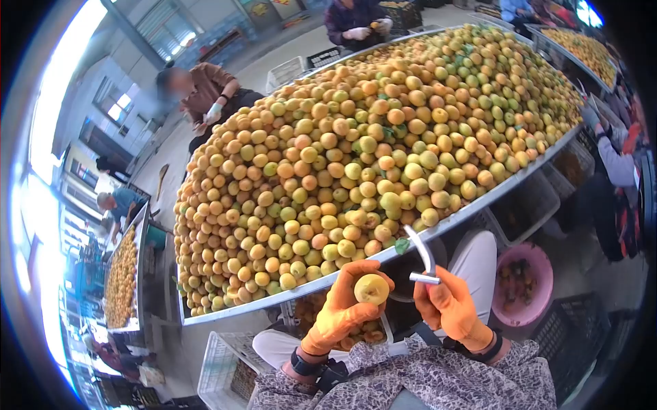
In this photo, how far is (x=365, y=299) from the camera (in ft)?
0.78

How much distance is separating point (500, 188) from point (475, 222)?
399mm

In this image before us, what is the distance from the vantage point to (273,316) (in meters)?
0.88

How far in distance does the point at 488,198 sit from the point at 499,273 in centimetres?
49.0

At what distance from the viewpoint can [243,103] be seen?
1209mm

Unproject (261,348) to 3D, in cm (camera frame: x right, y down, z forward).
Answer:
(-21.4, 40.8, 46.5)

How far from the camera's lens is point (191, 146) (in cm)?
112.9

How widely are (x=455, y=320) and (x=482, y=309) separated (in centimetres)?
27.0

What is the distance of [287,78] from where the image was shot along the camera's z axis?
1.68 meters

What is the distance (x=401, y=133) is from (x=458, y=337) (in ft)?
1.60

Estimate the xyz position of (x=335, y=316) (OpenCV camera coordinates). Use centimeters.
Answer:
(-0.2, 14.4, 24.3)

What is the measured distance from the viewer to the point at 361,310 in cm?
23.3

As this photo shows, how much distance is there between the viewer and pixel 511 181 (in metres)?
0.41

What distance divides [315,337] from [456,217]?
0.40 m

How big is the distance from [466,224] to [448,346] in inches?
27.18

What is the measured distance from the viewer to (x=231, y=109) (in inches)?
47.70

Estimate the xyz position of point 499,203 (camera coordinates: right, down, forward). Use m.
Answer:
(0.634, -0.004, 0.638)

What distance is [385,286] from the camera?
253 millimetres
